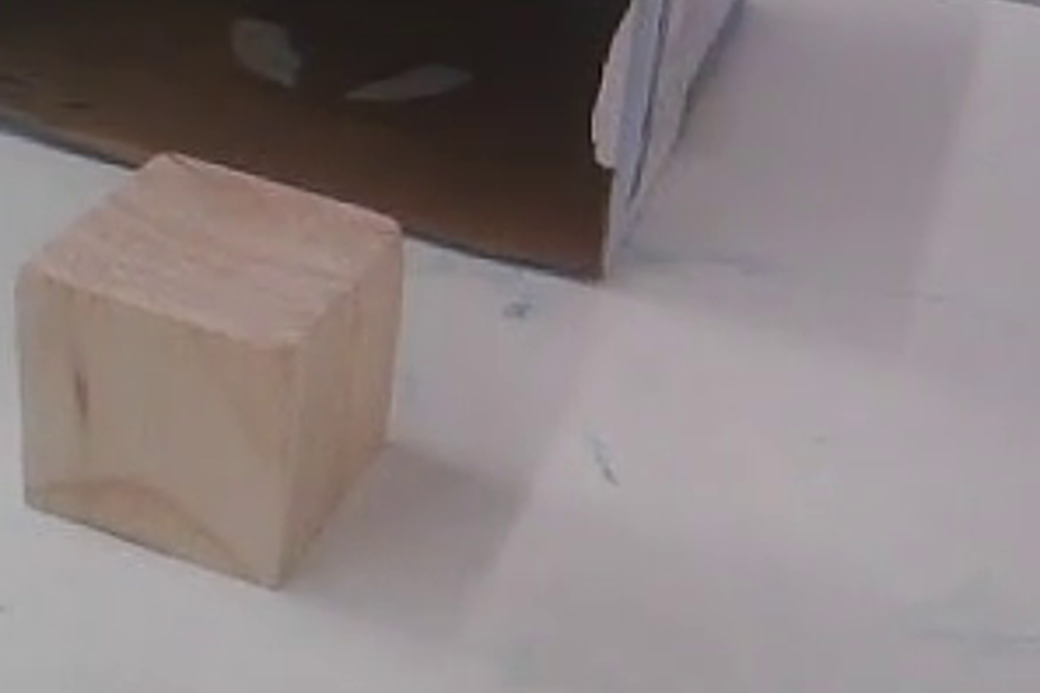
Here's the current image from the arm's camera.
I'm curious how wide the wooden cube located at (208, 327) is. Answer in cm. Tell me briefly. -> About 8.5 cm, judging by the image.
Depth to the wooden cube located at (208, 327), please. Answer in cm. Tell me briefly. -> Depth: 32.9 cm.
